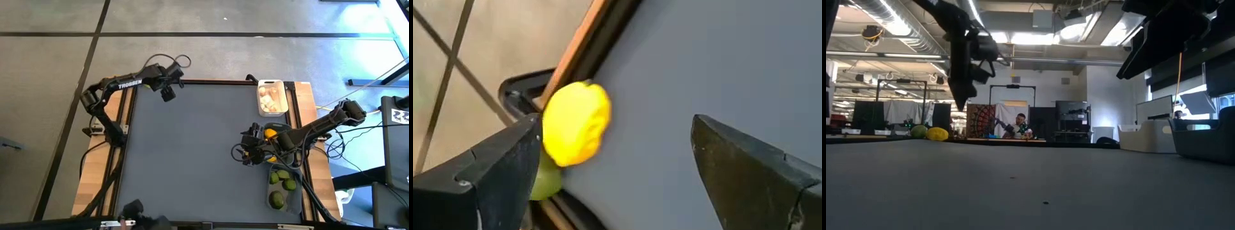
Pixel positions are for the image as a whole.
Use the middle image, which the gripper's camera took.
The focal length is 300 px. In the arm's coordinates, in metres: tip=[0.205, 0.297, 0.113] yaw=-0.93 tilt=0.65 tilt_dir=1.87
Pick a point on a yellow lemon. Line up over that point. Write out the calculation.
Yellow lemon: at (575, 123)
Going straight down, the gripper lands at: (704, 84)
Gap right in the picture ≈ -0.077 m
Gap up in the picture ≈ -0.030 m
Picture right, in the arm's axes = (cos(yaw), sin(yaw)) = (cos(-0.93), sin(-0.93)) = (0.598, -0.802)
Picture up, in the arm's axes = (-sin(yaw), cos(yaw)) = (0.802, 0.598)
Move = gap right × picture right + gap up × picture up = -0.077 × (0.598, -0.802) + (-0.030) × (0.802, 0.598) = (-0.070, 0.044) m
New position = tip + move = (0.205, 0.297) + (-0.070, 0.044) = (0.135, 0.341) m
Length of the move = √((-0.070)² + 0.044²) = 0.083 m
Lined up to begin with (within 0.02 m)? 0.083 ≥ 0.02, so no
